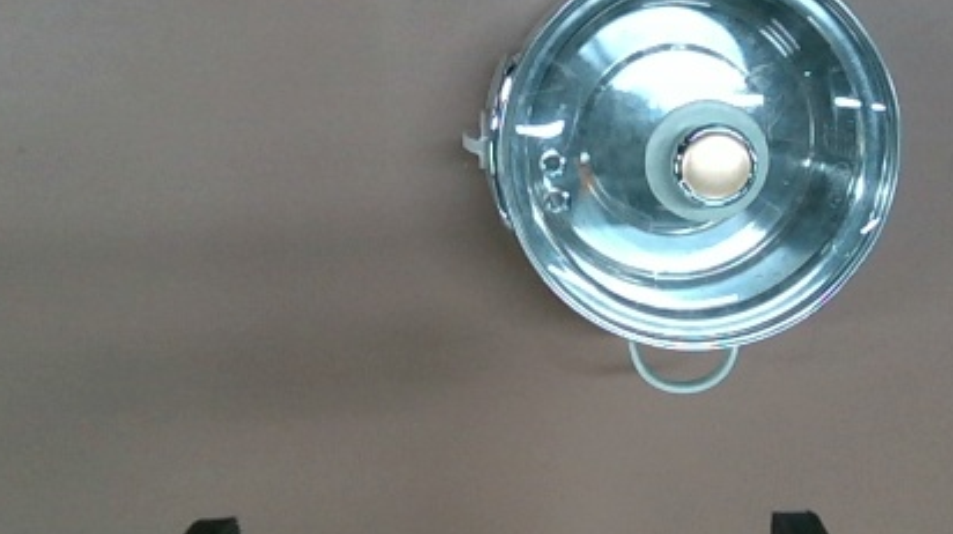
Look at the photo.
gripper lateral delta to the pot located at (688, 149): 79 mm to the right
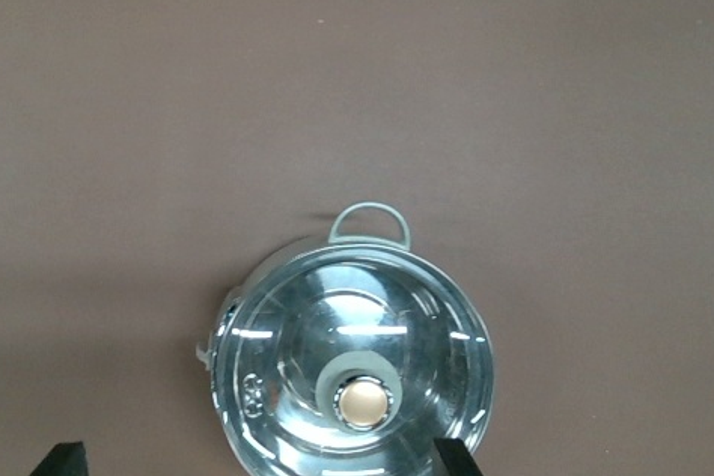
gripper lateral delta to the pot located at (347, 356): 53 mm to the right
